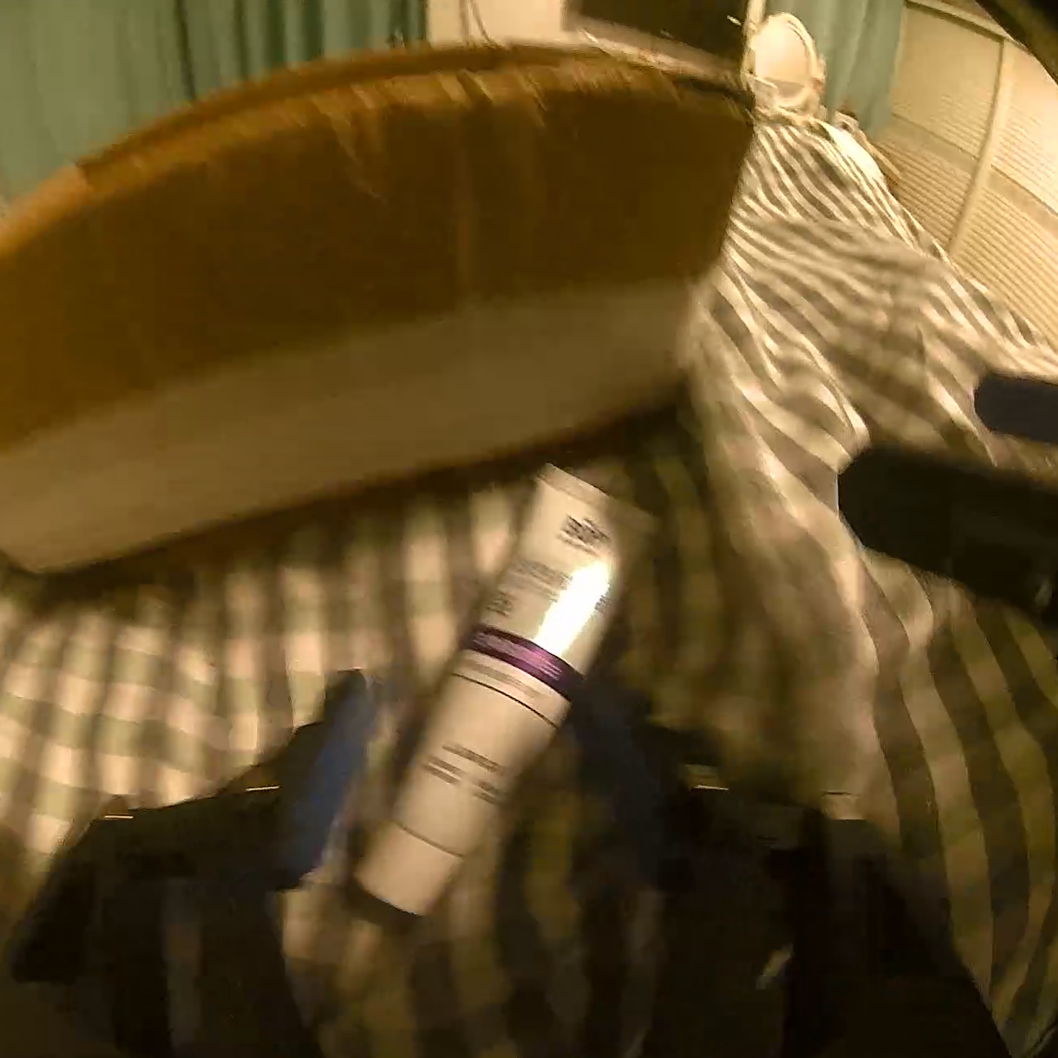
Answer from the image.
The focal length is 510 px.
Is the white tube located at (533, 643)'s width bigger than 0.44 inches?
yes
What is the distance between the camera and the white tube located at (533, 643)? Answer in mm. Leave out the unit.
108
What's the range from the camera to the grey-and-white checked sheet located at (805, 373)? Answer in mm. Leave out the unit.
131
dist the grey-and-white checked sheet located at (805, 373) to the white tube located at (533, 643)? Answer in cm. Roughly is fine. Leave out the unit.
13
